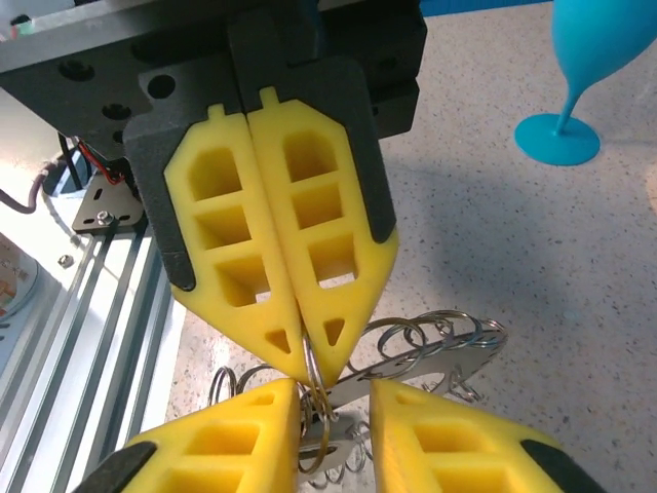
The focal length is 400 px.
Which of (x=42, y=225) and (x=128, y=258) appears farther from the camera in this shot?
(x=42, y=225)

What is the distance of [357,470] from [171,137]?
0.222m

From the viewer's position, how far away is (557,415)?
0.242 metres

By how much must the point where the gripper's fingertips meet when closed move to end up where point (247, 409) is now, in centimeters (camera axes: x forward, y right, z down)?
(-1.8, -1.7, -0.5)

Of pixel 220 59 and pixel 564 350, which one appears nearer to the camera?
pixel 220 59

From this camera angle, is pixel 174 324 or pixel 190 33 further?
pixel 174 324

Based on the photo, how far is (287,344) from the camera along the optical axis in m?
0.092

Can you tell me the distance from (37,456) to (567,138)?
49.4cm

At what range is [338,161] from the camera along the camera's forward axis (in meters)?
0.086

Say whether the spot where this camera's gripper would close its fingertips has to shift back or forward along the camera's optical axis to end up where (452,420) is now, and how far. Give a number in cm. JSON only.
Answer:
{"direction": "back", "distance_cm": 2.3}

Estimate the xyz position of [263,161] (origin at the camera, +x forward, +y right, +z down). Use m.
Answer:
(0.085, -0.014, -0.019)

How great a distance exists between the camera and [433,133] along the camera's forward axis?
0.406 meters

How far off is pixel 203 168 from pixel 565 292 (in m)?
0.286

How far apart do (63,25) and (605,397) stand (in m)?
0.310

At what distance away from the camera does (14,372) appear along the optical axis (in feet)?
0.980

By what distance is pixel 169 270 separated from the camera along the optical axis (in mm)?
88

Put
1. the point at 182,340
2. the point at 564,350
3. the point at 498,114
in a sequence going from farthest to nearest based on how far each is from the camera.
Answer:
the point at 498,114
the point at 182,340
the point at 564,350

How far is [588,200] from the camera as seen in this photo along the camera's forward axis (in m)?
0.335

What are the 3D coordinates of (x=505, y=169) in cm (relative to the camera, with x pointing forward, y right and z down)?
(36.6, 16.1, -7.4)

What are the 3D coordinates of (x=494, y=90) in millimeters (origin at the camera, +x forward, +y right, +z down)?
(437, 180, -175)

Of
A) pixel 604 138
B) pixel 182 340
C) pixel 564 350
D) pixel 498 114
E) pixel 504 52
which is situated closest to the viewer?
pixel 564 350

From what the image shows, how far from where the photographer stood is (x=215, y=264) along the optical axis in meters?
0.087

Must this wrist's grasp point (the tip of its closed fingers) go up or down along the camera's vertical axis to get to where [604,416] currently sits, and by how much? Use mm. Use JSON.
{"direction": "down", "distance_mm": 65}

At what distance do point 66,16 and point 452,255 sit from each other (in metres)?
0.285

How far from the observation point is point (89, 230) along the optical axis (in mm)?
370

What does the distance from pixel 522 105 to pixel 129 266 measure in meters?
0.416

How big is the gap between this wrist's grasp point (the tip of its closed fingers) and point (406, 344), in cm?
19.6
